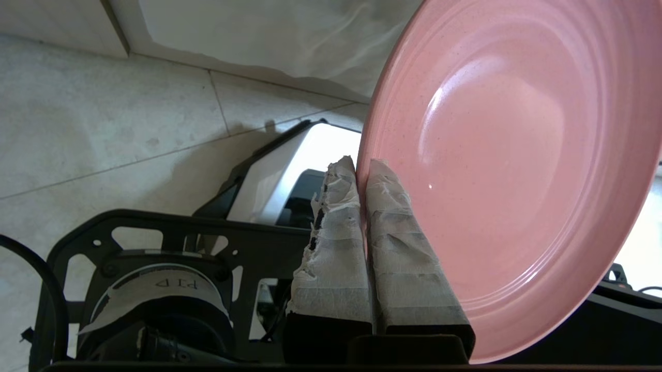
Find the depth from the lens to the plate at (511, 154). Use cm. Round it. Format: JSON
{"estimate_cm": 18}
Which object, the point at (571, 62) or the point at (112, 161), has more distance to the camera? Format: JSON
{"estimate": "point at (112, 161)"}
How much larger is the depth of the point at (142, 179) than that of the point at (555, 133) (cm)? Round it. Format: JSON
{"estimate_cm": 53}
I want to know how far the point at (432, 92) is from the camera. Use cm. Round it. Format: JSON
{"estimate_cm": 15}
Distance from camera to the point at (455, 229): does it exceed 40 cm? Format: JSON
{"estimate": false}
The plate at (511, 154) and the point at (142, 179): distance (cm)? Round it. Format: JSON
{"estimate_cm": 74}
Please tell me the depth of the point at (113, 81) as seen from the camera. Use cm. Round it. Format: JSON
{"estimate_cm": 68}
